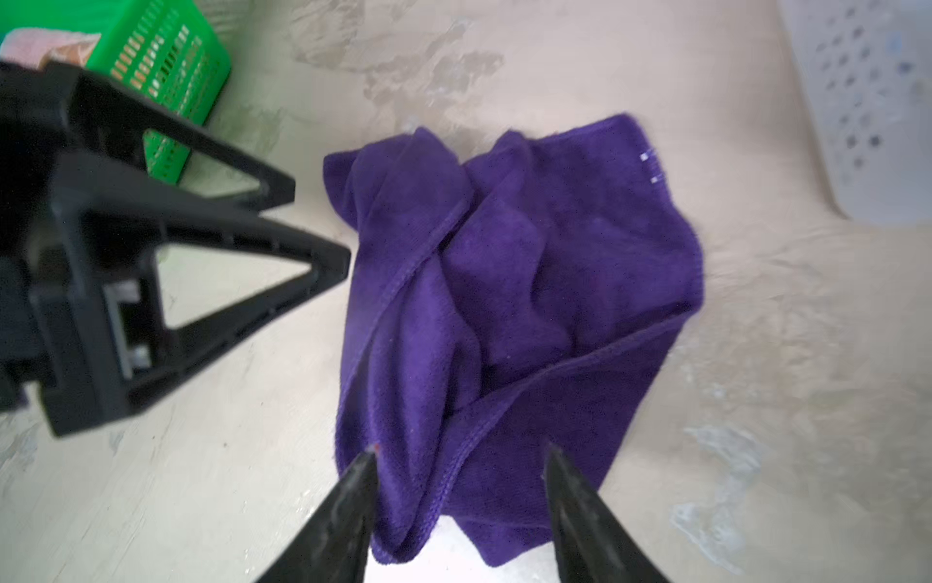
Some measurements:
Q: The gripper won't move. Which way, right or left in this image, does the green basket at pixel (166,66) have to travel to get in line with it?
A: Right.
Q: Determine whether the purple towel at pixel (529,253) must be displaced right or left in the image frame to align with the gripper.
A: Left.
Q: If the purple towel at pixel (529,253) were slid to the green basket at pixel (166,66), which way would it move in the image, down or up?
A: Up.
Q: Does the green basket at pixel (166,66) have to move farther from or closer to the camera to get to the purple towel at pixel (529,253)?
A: Closer.
